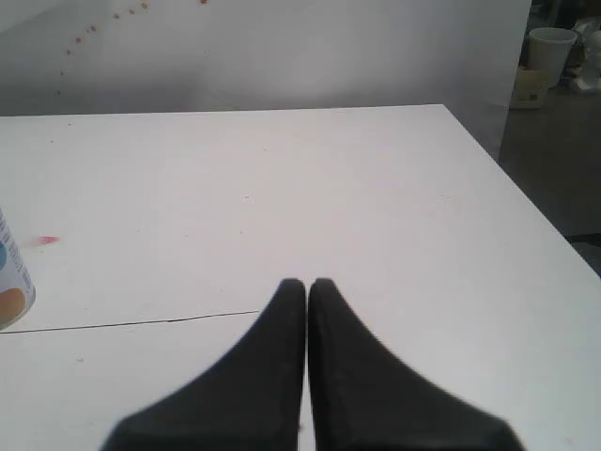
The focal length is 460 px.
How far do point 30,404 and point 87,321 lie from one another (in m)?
0.069

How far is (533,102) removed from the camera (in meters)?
2.812

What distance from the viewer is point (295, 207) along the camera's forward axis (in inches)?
18.89

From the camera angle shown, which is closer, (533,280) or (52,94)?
(533,280)

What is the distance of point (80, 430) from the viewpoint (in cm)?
27.9

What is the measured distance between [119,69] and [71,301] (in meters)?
0.444

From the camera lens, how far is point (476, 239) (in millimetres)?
439

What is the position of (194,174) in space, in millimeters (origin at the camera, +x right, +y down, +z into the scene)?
(-120, -37, 533)

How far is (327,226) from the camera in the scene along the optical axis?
45.2cm

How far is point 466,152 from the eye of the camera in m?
0.584

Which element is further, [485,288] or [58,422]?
[485,288]

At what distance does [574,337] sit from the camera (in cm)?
34.3

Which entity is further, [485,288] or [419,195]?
[419,195]

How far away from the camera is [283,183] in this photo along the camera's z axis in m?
0.518

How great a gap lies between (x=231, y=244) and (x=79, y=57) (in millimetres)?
447

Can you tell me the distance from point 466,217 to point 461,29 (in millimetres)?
360

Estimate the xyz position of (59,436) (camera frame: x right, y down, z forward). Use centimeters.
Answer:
(-14.2, 13.6, 27.6)
